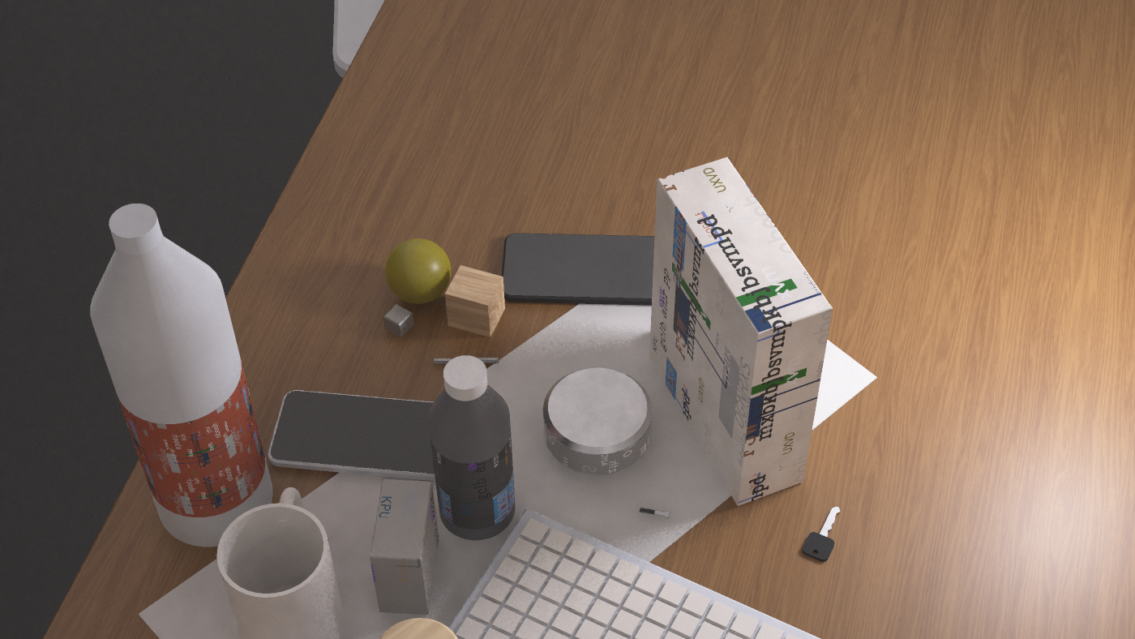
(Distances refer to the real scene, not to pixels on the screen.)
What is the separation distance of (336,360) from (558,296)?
0.192 metres

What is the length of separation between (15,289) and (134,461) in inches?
15.95

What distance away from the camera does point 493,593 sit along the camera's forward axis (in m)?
1.238

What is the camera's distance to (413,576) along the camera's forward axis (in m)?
1.206

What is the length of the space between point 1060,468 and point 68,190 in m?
1.921

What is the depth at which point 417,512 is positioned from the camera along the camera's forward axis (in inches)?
47.80

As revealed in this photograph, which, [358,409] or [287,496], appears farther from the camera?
[358,409]

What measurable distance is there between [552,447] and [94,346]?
4.722 ft

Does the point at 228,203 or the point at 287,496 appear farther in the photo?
the point at 228,203

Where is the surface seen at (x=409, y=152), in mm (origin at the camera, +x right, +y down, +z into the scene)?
(-144, -152, 1557)

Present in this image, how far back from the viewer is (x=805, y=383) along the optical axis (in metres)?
1.216

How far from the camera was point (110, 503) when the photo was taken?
2.396 m

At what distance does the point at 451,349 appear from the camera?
1.408 m

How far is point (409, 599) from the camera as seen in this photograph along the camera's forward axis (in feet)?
4.039

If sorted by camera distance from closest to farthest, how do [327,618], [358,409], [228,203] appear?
[327,618]
[358,409]
[228,203]

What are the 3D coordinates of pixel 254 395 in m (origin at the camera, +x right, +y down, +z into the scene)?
(-0.252, 0.061, 1.379)

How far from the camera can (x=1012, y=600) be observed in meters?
1.251
